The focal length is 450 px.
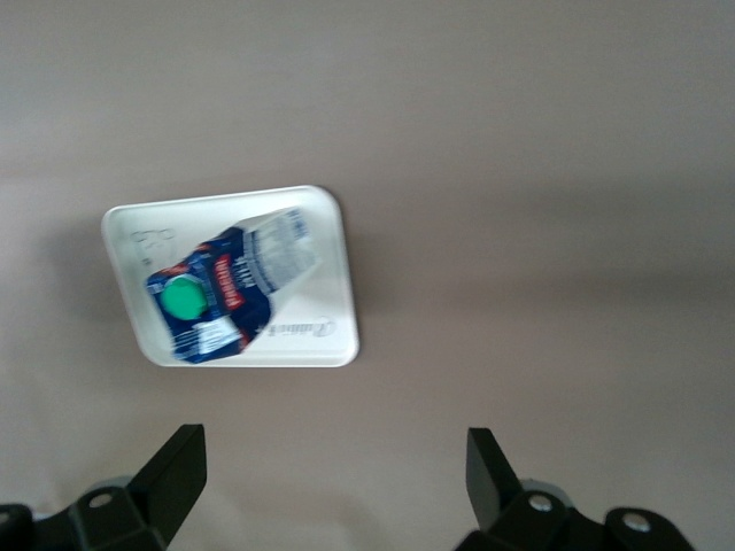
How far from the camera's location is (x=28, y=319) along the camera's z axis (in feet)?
2.14

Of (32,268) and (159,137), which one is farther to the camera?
(32,268)

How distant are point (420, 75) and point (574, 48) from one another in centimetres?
13.7

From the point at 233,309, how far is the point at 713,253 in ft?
1.46

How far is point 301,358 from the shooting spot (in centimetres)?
56.1

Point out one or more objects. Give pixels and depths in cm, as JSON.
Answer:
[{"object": "tray", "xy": [322, 333], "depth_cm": 54.4}]

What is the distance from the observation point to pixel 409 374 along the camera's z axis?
0.54 m

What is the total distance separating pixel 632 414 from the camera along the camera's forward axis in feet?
1.61

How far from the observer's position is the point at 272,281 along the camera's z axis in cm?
42.2

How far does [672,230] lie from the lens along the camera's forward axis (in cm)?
42.0

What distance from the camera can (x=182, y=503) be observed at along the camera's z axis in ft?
0.43

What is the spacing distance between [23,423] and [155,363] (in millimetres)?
332

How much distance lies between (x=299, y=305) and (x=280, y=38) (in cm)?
29.0

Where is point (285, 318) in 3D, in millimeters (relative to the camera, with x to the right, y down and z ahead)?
(-105, 51, 548)

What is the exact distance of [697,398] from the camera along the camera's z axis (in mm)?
469

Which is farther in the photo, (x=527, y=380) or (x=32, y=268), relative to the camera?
(x=32, y=268)

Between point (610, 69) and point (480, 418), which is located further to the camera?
point (480, 418)

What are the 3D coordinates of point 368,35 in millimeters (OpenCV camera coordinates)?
(-2, -233, 424)
